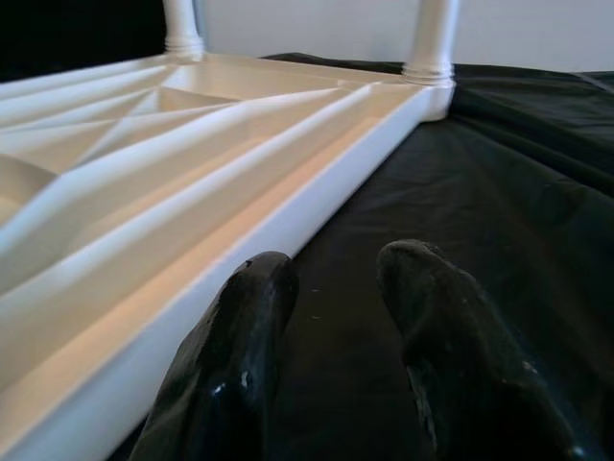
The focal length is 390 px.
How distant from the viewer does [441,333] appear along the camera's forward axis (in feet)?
0.225

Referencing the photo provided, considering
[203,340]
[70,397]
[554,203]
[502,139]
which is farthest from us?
[502,139]

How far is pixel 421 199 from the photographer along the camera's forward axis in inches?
9.48

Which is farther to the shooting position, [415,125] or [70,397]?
[415,125]

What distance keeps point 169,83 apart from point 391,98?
0.212 meters

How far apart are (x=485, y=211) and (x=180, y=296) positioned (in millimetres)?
186

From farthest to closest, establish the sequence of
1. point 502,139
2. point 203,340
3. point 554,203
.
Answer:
1. point 502,139
2. point 554,203
3. point 203,340

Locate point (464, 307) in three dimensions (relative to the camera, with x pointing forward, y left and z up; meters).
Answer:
(0.067, -0.027, -0.014)

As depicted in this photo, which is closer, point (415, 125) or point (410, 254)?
point (410, 254)

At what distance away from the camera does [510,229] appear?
21.1 centimetres

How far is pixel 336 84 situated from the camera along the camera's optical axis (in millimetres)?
338

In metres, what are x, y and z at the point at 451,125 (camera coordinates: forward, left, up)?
(0.360, -0.133, 0.094)

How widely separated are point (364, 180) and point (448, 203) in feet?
0.174

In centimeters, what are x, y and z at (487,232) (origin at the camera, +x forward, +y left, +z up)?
(20.8, -9.7, -0.4)

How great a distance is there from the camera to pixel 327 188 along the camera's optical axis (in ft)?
0.635

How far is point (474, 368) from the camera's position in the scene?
0.061 meters

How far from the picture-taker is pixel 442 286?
7.2 cm

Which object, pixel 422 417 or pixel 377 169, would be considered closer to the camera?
pixel 422 417

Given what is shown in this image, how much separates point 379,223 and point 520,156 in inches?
5.53

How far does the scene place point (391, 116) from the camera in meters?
0.264

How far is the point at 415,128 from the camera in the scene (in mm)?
351

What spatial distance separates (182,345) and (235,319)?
0.037 ft
